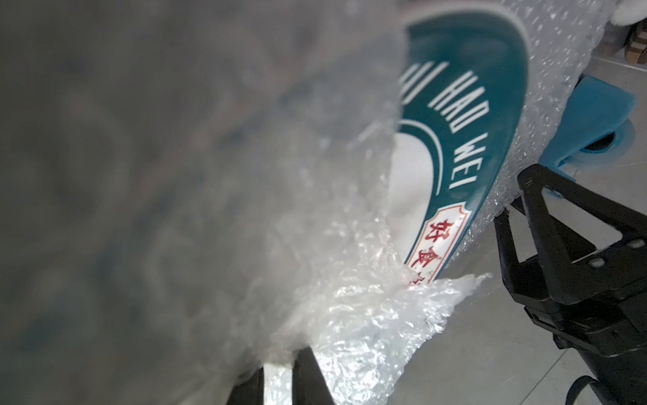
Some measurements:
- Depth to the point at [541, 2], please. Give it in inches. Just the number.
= 4.1
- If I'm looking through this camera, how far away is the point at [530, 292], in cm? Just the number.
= 25.2
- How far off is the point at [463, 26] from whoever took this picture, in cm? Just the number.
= 7.6
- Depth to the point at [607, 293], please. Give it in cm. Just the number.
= 21.4
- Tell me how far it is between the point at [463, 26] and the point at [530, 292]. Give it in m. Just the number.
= 0.231
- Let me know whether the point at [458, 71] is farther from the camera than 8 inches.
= No.
